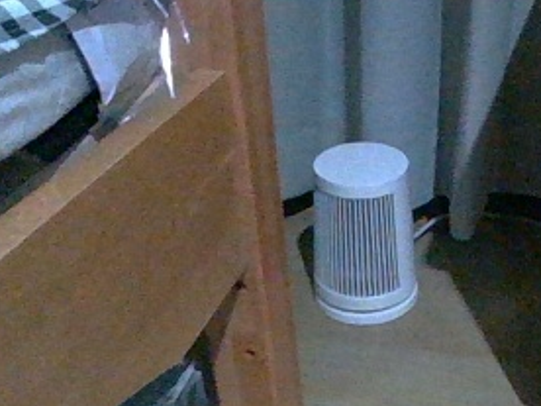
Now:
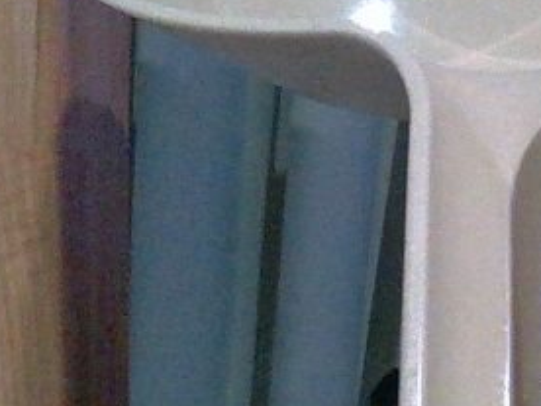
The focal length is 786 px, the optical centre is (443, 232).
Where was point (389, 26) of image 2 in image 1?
out of view
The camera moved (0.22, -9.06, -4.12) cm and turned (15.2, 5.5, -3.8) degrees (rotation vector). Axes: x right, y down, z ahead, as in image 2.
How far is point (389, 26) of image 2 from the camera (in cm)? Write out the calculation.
Match in image 1: out of view, so can't triangulate
Estimated depth ≈ 19.3 cm
